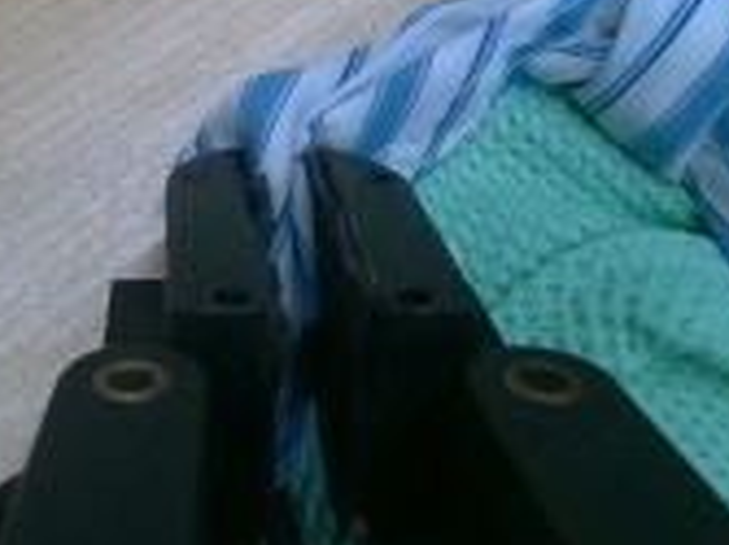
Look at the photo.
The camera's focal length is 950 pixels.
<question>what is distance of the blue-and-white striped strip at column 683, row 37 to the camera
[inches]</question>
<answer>Its depth is about 4in.</answer>
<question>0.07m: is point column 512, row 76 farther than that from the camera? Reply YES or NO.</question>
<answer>YES</answer>
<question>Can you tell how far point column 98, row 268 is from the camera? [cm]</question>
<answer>About 11cm from the camera.</answer>
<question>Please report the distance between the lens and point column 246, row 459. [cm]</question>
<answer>8cm from the camera.</answer>
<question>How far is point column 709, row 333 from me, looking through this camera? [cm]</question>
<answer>Depth: 10cm.</answer>
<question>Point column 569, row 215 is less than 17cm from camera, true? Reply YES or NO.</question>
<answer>YES</answer>
